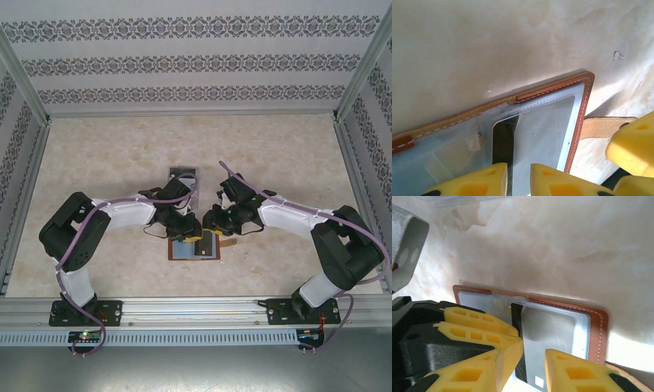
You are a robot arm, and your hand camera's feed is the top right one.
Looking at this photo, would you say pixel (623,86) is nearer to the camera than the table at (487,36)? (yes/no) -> no
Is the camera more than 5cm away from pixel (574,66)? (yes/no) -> yes
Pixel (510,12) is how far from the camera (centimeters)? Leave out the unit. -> 6.7
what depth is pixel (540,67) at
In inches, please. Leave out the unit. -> 3.5
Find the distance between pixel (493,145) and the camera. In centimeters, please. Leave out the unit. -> 8.7
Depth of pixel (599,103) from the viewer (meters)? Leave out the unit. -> 0.149
